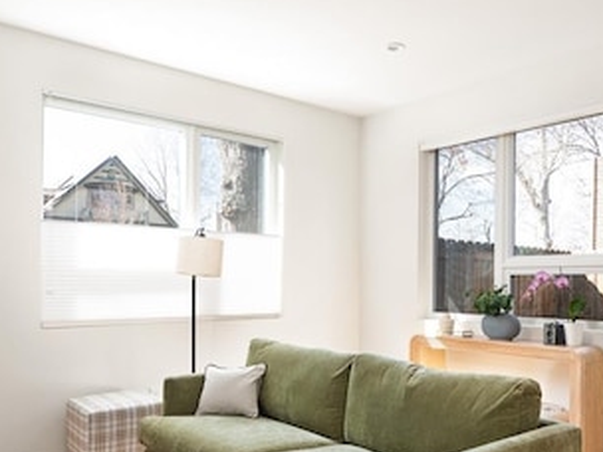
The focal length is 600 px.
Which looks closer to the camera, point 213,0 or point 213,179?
point 213,0

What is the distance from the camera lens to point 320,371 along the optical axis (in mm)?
3088

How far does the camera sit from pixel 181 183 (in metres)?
4.53

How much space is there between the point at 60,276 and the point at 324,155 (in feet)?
7.76

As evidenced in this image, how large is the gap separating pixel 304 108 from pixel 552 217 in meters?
2.26

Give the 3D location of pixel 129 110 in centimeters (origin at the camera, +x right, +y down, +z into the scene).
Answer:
(-114, -77, 431)

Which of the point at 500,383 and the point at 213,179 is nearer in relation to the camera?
the point at 500,383

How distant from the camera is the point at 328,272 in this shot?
5213 millimetres

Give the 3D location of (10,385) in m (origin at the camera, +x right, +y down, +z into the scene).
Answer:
(-1.72, 0.97, 3.71)

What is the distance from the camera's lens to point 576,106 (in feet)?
12.6

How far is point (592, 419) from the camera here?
11.1 ft

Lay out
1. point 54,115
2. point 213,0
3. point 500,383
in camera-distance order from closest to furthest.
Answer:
1. point 500,383
2. point 213,0
3. point 54,115

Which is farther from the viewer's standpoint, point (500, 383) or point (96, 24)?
point (96, 24)

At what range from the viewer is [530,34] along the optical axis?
363 cm

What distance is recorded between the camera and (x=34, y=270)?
386 centimetres

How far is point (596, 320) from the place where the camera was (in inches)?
144

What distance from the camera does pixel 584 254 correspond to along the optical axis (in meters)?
3.78

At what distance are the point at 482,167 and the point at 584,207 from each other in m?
0.94

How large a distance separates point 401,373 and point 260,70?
2.59 metres

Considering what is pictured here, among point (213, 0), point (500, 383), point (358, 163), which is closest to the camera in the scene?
point (500, 383)

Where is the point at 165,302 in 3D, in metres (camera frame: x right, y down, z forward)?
(-0.94, 0.56, 4.34)

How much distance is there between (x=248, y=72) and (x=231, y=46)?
48cm

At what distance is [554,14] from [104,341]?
342 cm
